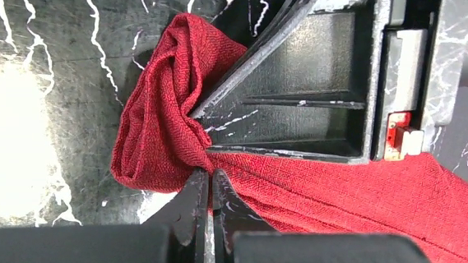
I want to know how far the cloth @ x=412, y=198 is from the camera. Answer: 203 millimetres.
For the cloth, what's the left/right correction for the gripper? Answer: Right 126 millimetres.
